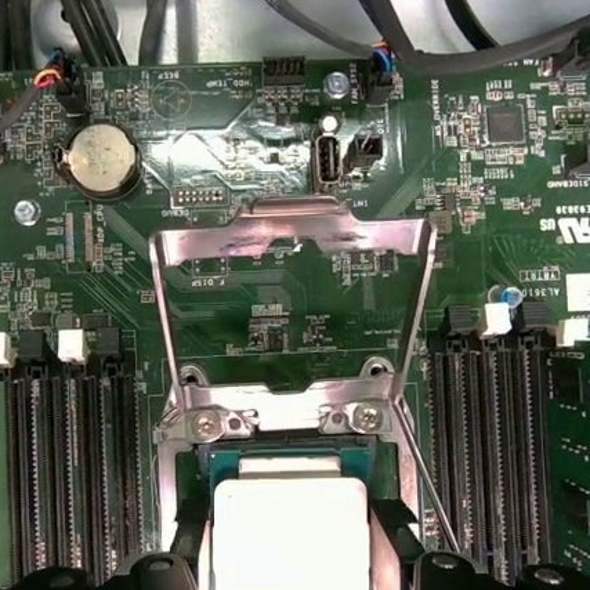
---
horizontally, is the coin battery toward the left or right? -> left
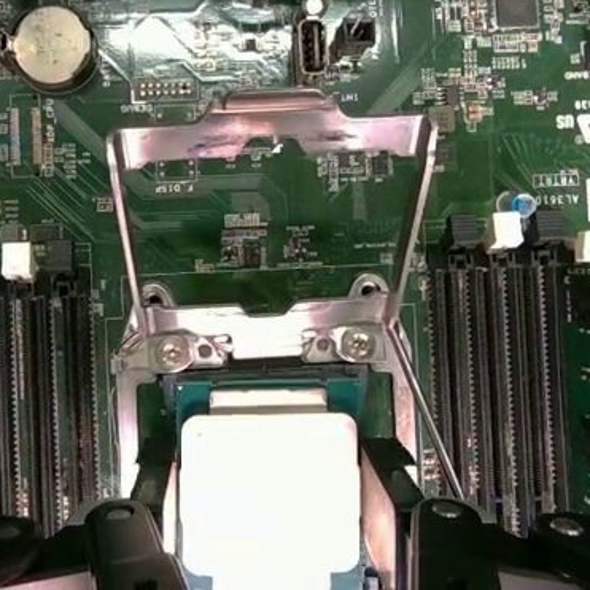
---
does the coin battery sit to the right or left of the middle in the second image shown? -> left
